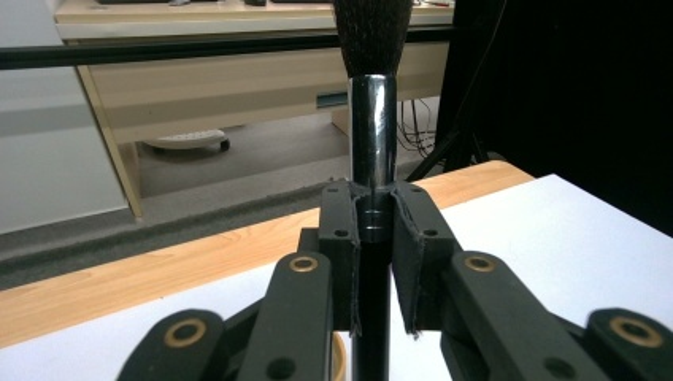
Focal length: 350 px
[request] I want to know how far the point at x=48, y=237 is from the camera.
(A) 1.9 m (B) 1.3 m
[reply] (B)
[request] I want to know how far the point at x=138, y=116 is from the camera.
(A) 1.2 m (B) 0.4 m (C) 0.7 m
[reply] (A)
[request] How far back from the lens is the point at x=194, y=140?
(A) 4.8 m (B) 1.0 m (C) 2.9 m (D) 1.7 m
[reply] (D)
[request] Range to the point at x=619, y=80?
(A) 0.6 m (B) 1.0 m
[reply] (B)
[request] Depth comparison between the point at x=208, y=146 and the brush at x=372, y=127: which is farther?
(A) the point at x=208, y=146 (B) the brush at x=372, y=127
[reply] (A)
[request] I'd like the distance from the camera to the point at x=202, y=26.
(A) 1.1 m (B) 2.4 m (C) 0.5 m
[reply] (A)
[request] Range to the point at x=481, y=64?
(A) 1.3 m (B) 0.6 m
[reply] (A)
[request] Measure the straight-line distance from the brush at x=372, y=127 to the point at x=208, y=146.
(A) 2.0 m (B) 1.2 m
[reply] (A)
